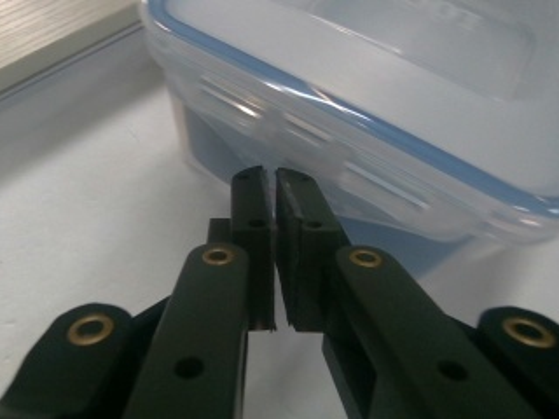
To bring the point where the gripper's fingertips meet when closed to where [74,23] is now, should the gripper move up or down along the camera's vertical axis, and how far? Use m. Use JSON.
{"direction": "up", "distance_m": 0.088}

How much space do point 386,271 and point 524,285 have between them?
0.338 ft

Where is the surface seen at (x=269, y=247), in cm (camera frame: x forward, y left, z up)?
(8.6, 0.2, -0.9)

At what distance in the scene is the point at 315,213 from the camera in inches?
3.58

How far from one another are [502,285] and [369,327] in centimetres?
10.9

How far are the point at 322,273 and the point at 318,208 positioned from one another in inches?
0.66

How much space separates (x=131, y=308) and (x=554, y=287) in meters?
0.153

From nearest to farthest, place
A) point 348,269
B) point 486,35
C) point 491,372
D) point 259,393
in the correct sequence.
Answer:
point 491,372 → point 348,269 → point 259,393 → point 486,35

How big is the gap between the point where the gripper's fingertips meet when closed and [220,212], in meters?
0.040

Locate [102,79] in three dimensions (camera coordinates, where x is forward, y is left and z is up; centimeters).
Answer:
(17.0, 8.3, 6.1)

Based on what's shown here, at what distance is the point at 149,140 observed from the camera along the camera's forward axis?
15.7cm

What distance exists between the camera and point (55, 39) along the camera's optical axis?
159 millimetres

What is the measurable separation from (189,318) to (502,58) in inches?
8.60

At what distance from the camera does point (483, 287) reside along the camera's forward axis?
14.5cm

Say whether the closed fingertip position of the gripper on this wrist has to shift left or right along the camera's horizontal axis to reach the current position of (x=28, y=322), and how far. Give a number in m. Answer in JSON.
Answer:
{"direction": "left", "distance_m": 0.081}

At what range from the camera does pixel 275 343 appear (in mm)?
125

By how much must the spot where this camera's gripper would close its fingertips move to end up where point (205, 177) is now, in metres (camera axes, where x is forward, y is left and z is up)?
(0.040, 0.030, 0.015)

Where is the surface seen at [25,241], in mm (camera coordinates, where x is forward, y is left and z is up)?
(129, 92, -12)

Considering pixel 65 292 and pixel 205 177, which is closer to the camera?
pixel 65 292

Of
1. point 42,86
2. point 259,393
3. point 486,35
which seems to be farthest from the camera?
point 486,35

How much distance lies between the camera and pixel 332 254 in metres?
0.086

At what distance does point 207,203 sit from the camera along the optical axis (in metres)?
0.146

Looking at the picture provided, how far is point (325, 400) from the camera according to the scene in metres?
0.118

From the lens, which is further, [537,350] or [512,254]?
[512,254]

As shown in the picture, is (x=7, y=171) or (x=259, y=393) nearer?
(x=259, y=393)

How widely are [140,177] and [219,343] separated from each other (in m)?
0.109

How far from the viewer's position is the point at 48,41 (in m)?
0.158
